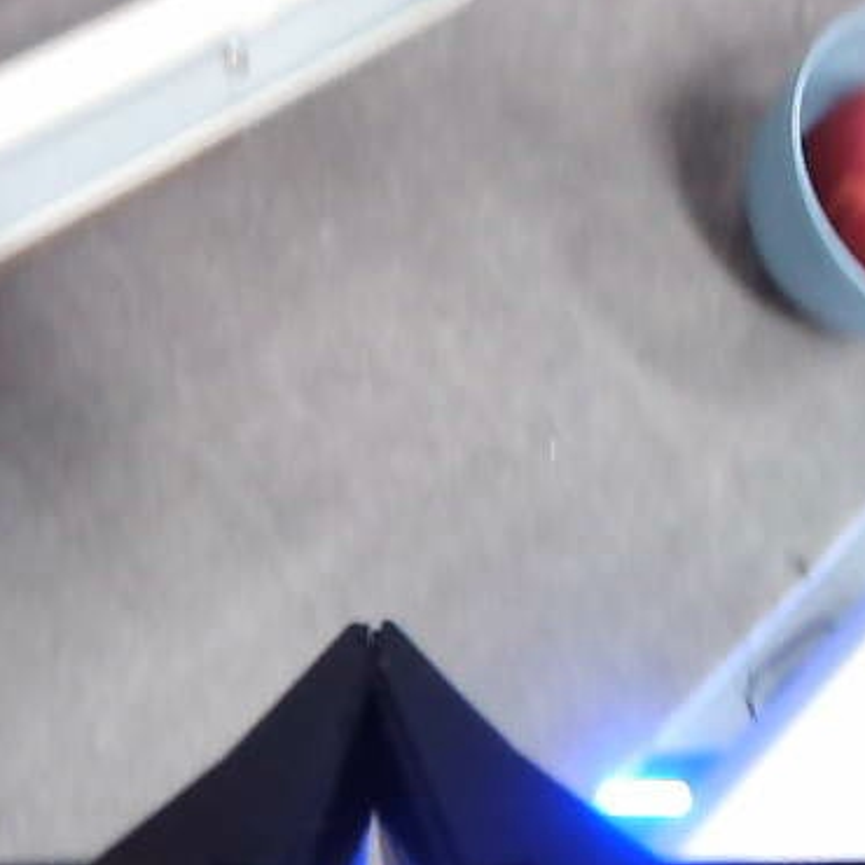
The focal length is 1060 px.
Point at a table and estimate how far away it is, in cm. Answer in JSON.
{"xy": [192, 489], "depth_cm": 30.7}
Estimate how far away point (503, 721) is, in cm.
32.1
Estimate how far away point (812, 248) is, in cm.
34.1
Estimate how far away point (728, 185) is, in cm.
39.5
